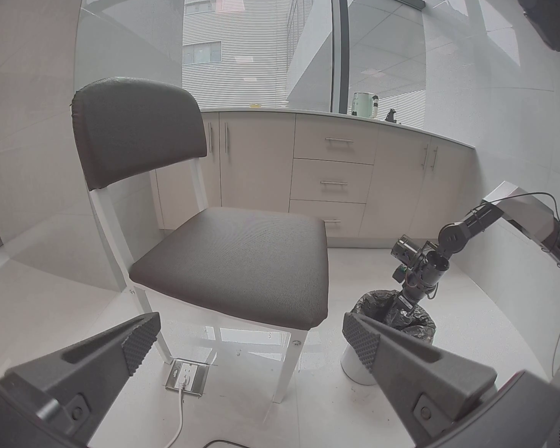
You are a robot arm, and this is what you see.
[request] Looking from the camera, how much further away is the spot at pixel (83, 313) than the spot at pixel (81, 96)? (Unit: centimetres) Round it. Just the number.
[reply] 37
[request] Looking from the camera, how much further away is the spot at pixel (183, 78) than the spot at pixel (285, 156)? (Unit: centimetres) Round it. Just the number.
[reply] 17
[request] Looking from the camera, how much further away is the spot at pixel (285, 86) than the spot at pixel (177, 231)? (Unit: centimetres) Round it. Just the number.
[reply] 79
[request] Estimate how far from the lens the spot at pixel (195, 43) is. (Unit: centimetres) Round it. Just the number.
[reply] 104
